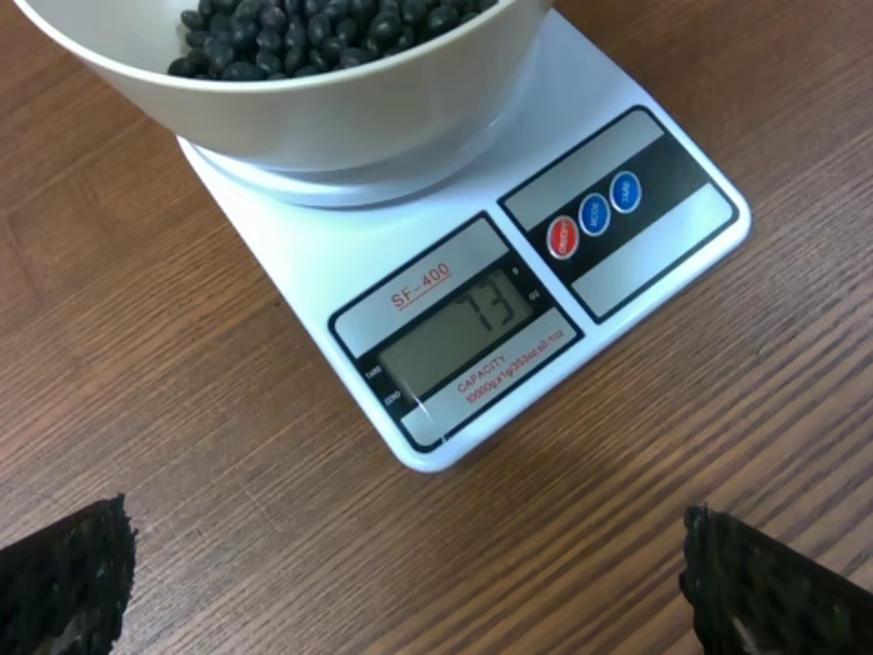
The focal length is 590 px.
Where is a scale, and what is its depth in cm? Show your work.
Pixel: (462, 284)
Edge pixels: (297, 315), (629, 78)
Apparent span = sqrt((629 - 297)^2 + (315 - 78)^2) = 408 px
Physical span ≈ 15.0 cm
Distance from the camera = focal length * physical span / apparent span = 590 * 15.0 / 408 = 21.7 cm
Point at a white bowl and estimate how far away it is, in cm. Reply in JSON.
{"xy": [333, 120], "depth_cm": 14.4}
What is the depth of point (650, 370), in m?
0.21
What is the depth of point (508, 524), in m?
0.20
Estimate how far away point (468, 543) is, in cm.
19.6
